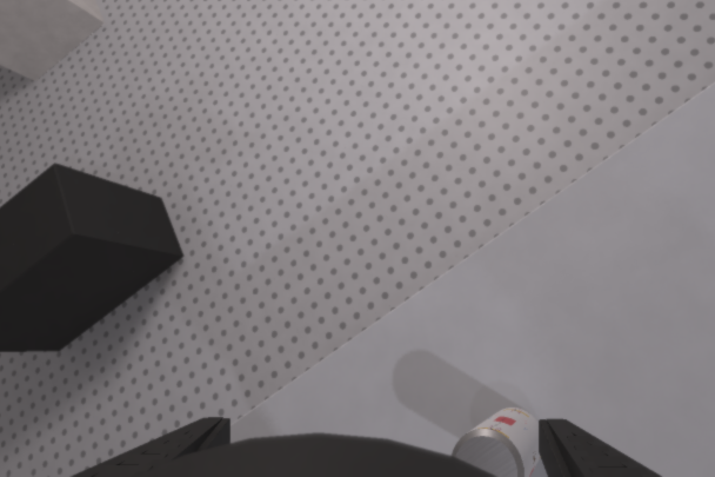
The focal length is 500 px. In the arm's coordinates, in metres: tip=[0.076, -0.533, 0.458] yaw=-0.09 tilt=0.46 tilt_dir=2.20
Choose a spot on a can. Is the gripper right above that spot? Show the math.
Can: pixel (502, 444)
Spot straight below the gripper: (550, 363)
Gap right in the picture ≈ -0.023 m
Gap up in the picture ≈ -0.048 m
Picture right, in the arm's axes = (cos(yaw), sin(yaw)) = (cos(-0.09), sin(-0.09)) = (0.996, -0.090)
Picture up, in the arm's axes = (-sin(yaw), cos(yaw)) = (0.090, 0.996)
Move = gap right × picture right + gap up × picture up = -0.023 × (0.996, -0.090) + (-0.048) × (0.090, 0.996) = (-0.027, -0.046) m
Target = tip + move = (0.076, -0.533) + (-0.027, -0.046) = (0.049, -0.579) m
Distance to move = √((-0.027)² + (-0.046)²) = 0.053 m
Lined up (within 0.02 m)? 0.053 ≥ 0.02, so no
